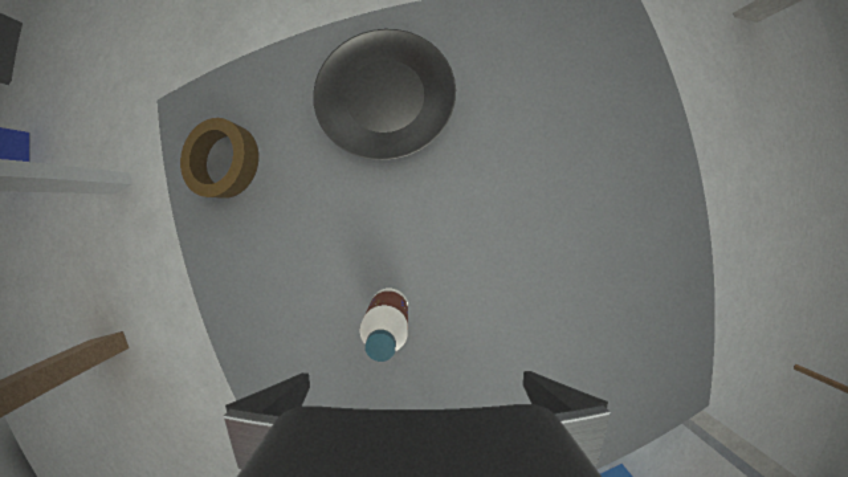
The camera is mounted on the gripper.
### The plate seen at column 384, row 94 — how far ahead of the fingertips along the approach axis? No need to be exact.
Roughly 12 inches

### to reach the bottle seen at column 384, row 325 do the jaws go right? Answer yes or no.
No

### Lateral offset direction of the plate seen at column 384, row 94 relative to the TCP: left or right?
Left

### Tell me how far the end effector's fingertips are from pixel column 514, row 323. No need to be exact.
Roughly 14 inches

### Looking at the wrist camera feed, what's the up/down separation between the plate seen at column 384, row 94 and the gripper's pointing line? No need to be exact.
Up 10 inches

